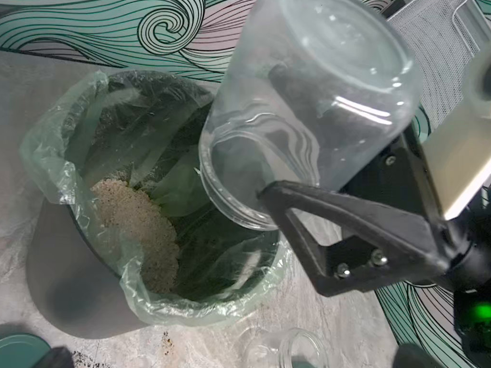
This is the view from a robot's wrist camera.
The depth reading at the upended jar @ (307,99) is 124 mm.
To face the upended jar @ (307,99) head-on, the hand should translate 29 mm to the right and 56 mm up.
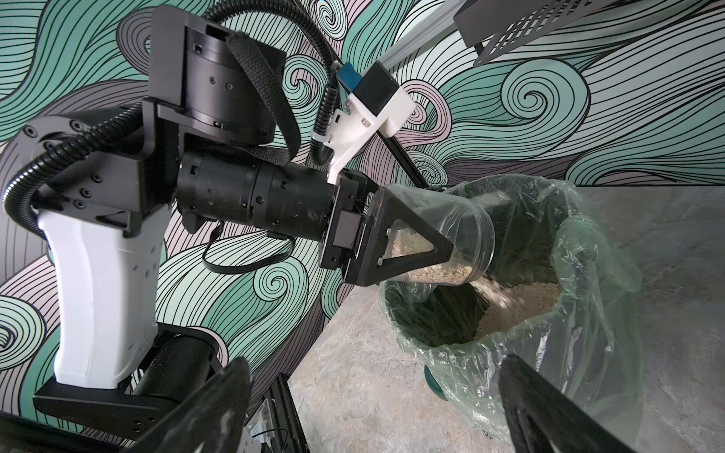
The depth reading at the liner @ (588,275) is 176 mm.
